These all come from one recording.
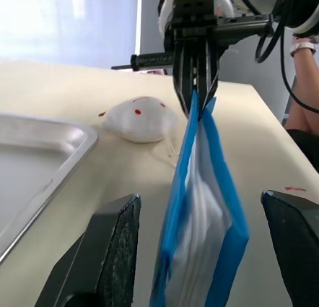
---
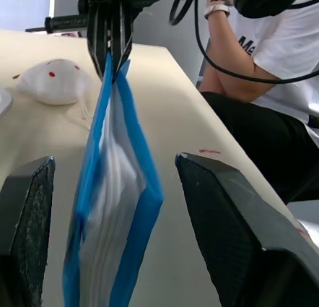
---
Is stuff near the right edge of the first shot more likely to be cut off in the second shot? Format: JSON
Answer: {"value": "no"}
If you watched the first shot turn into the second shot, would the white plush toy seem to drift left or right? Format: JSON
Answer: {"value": "left"}
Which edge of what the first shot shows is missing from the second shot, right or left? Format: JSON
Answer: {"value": "left"}
